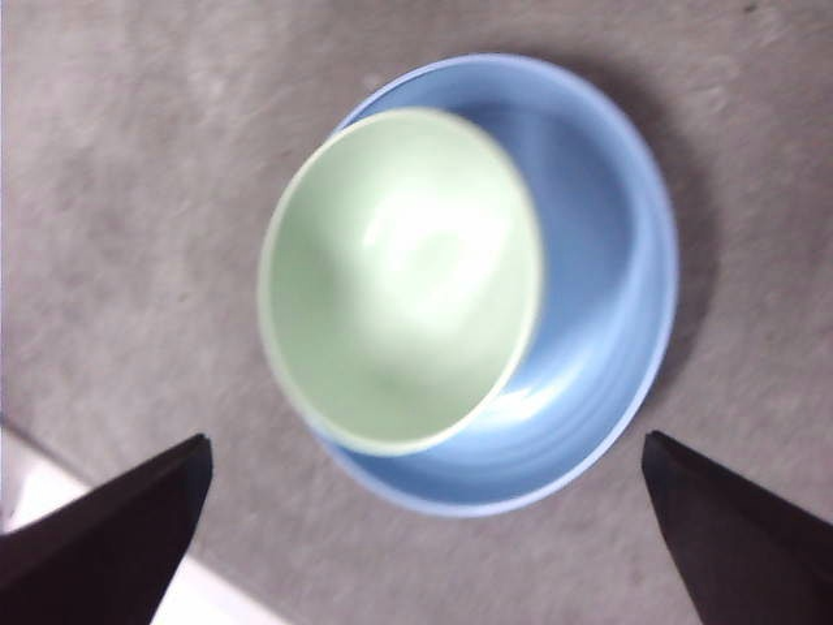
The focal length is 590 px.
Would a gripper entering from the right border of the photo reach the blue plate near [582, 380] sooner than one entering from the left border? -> Yes.
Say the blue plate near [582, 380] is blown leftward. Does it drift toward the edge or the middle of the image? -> The middle.
